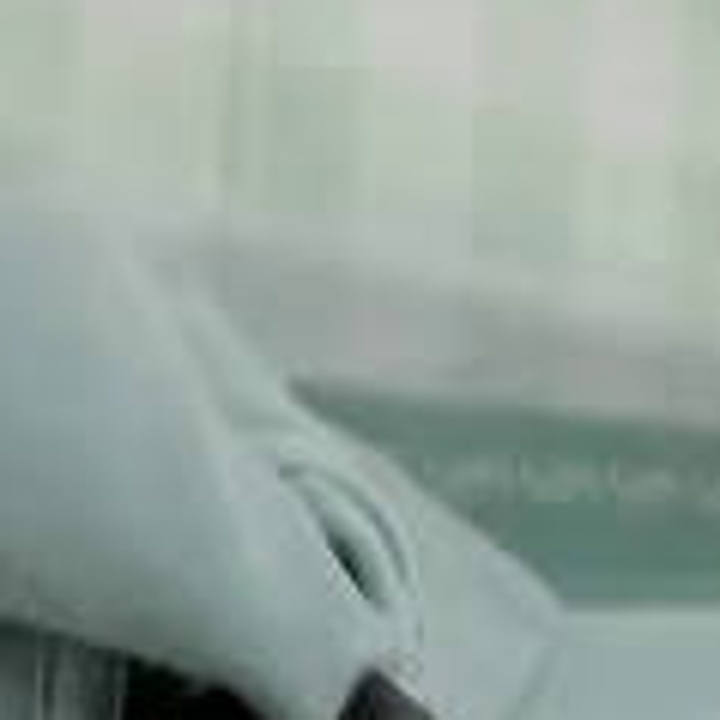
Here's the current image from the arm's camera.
What's the difference between how far the surface at (632, 481) is and how far the surface at (347, 281) is from the camera?
Answer:
57 millimeters
The surface at (656, 323): how much farther than the surface at (269, 305)?
Answer:
78 millimeters
Looking at this photo, what's the depth of the surface at (281, 27)?
Answer:
366 millimeters
